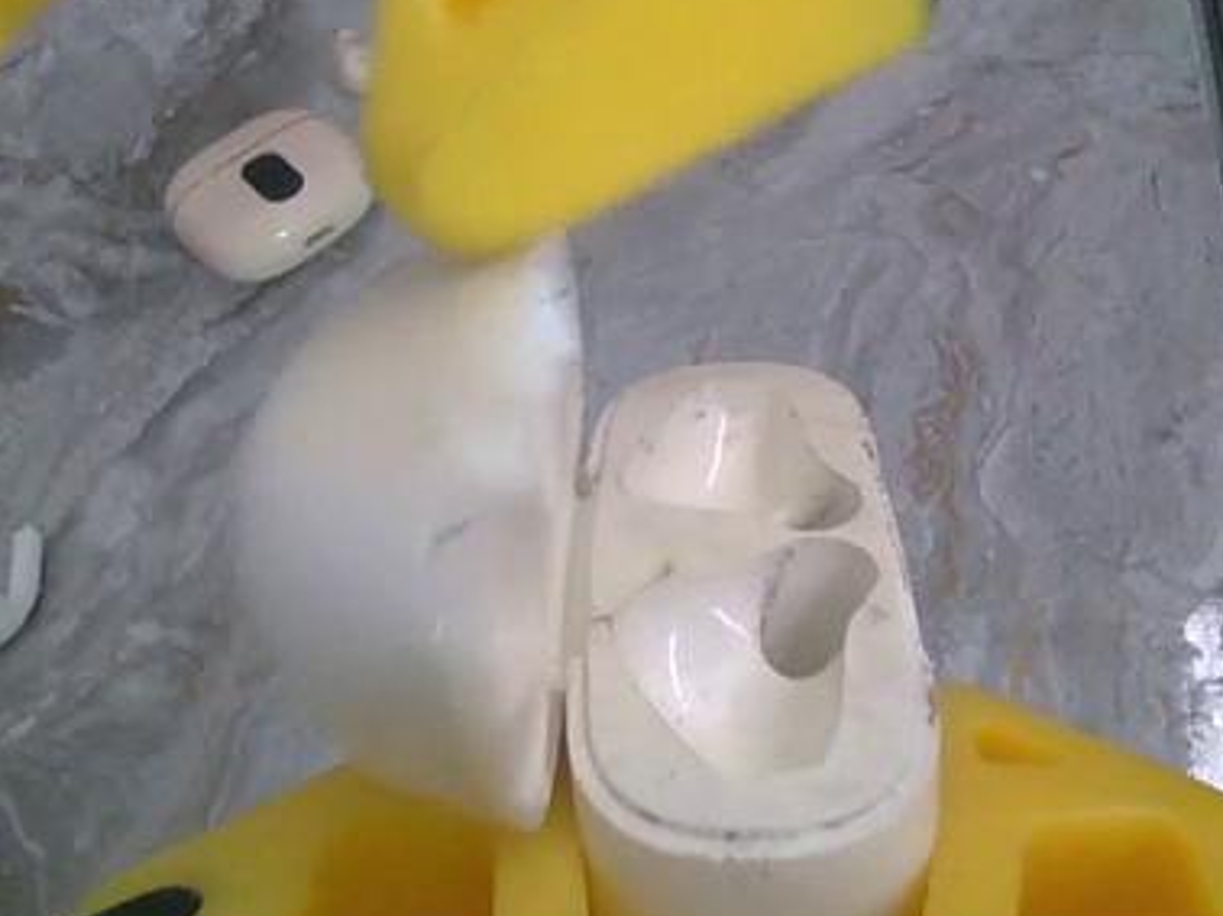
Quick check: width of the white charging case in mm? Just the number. 41
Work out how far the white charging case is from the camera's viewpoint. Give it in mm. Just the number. 65
